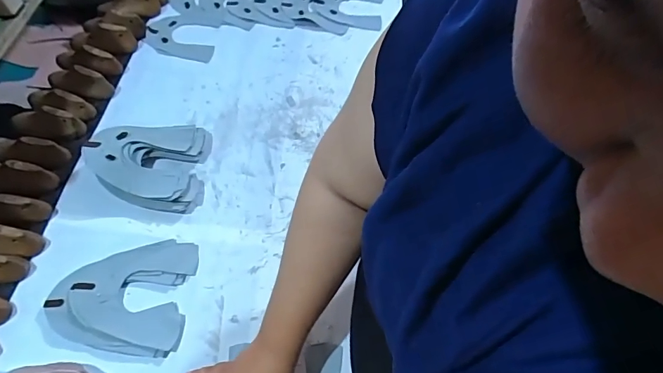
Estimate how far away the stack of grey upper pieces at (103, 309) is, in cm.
62.5
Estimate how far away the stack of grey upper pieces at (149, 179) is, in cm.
72.2
